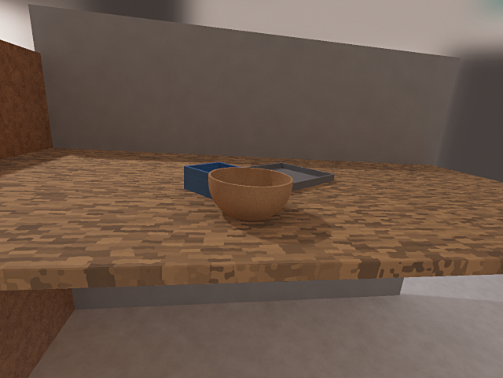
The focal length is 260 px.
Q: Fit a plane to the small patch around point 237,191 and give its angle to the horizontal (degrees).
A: 87
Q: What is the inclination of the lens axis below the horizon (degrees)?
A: 16
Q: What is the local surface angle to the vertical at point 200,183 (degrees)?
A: 0
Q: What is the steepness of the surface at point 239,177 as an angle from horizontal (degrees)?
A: 82
